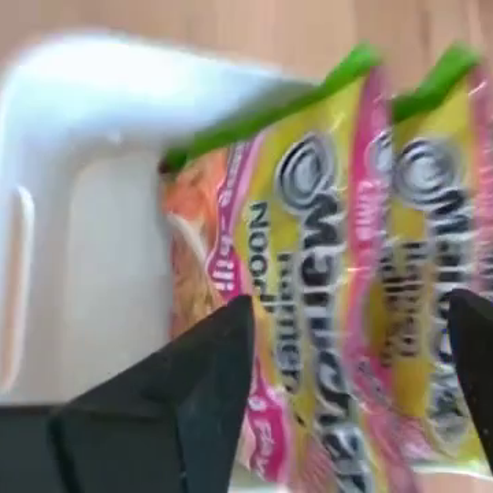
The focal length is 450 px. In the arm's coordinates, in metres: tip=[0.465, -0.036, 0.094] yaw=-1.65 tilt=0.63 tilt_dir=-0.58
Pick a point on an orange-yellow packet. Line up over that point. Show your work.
Orange-yellow packet: pixel (274, 193)
Spot straight below the gripper: (327, 323)
Gap right in the picture ≈ -0.012 m
Gap up in the picture ≈ 0.038 m
Picture right, in the arm's axes = (cos(yaw), sin(yaw)) = (cos(-1.65), sin(-1.65)) = (-0.079, -0.997)
Picture up, in the arm's axes = (-sin(yaw), cos(yaw)) = (0.997, -0.079)
Move = gap right * picture right + gap up * picture up = -0.012 * (-0.079, -0.997) + 0.038 * (0.997, -0.079) = (0.039, 0.009) m
Goal = tip + move = (0.465, -0.036) + (0.039, 0.009) = (0.504, -0.027) m
Length of the move = sqrt(0.039^2 + 0.009^2) = 0.040 m
Lined up to begin with (within 0.02 m)? 0.040 >= 0.02, so no
